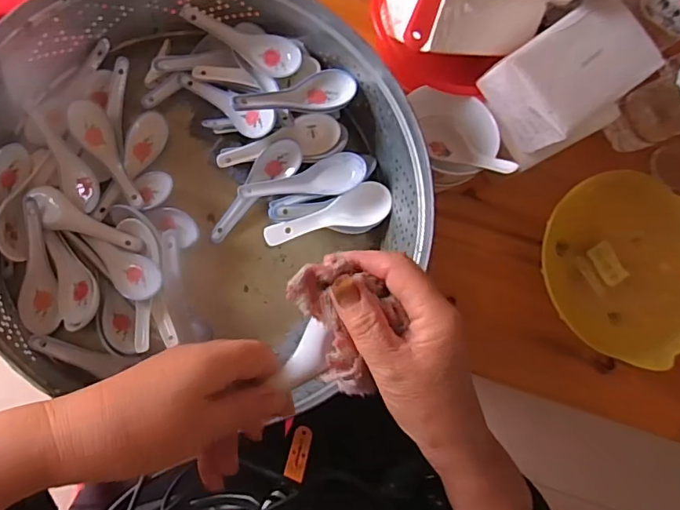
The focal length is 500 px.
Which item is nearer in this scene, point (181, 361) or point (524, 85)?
point (181, 361)

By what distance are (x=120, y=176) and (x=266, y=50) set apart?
0.628ft

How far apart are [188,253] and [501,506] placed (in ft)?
1.080

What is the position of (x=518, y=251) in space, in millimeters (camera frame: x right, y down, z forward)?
(189, -4, 593)

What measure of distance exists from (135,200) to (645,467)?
1759 mm

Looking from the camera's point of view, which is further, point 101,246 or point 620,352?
point 620,352

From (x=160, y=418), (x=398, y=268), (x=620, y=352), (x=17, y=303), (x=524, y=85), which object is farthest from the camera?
(x=620, y=352)

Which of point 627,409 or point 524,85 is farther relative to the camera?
point 627,409

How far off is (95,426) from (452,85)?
1.471 ft

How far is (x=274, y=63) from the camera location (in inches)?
19.45

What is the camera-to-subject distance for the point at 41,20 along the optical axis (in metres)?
0.396

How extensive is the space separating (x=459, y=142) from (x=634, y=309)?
0.834 feet

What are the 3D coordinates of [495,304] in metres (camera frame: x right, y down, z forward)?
(0.171, 0.057, 0.612)

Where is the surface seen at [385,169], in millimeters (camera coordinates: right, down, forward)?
(41, -87, 517)

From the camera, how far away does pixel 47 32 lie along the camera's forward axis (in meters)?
0.412

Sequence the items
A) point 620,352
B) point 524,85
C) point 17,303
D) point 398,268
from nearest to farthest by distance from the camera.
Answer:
point 398,268
point 17,303
point 524,85
point 620,352

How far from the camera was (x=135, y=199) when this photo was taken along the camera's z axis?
1.490ft

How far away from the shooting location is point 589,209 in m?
0.550

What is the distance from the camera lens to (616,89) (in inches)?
19.95

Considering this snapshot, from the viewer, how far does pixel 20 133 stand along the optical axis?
1.477ft

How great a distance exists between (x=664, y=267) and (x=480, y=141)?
24.4cm

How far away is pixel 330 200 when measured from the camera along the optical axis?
0.495m

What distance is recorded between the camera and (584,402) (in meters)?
0.589
